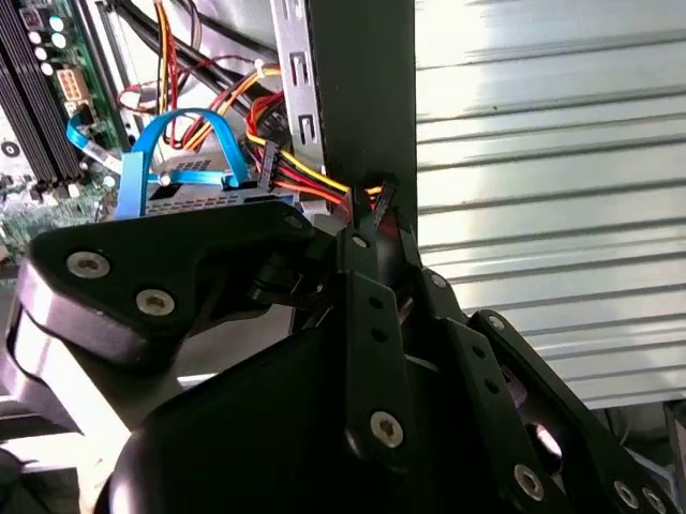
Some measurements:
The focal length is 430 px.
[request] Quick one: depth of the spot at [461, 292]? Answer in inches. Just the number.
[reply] 17
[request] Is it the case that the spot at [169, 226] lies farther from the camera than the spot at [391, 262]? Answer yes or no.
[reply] no
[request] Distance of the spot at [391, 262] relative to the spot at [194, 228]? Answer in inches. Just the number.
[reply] 3
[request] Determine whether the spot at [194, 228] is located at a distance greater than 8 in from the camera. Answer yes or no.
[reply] no
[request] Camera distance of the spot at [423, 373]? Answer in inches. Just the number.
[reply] 4
